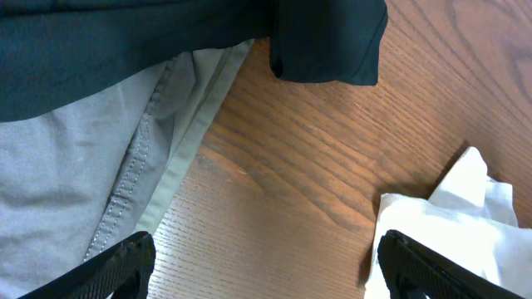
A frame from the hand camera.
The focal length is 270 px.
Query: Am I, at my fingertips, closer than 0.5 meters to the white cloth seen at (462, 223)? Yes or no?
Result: yes
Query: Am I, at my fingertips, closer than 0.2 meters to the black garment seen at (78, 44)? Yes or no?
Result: yes
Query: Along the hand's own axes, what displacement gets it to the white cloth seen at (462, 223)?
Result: right 0.194 meters; down 0.111 meters; forward 0.137 meters
